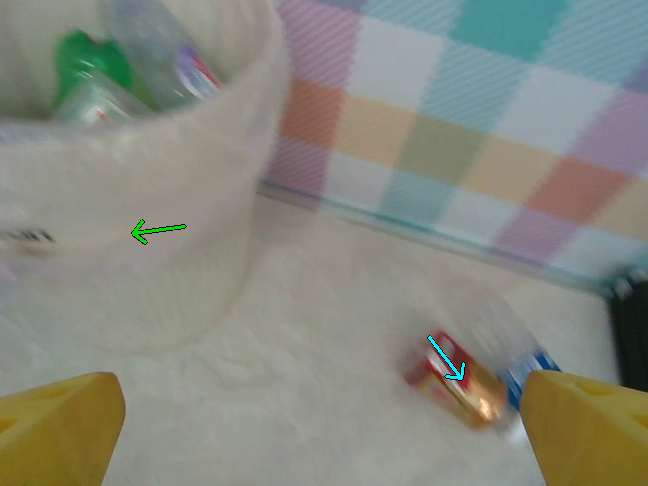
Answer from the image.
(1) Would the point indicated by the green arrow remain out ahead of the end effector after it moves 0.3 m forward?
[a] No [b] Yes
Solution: [a] No
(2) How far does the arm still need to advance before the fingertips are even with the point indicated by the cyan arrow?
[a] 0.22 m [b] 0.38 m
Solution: [a] 0.22 m
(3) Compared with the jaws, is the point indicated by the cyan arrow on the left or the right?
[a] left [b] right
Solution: [b] right
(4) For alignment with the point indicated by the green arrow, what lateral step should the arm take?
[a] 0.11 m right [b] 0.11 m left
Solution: [b] 0.11 m left
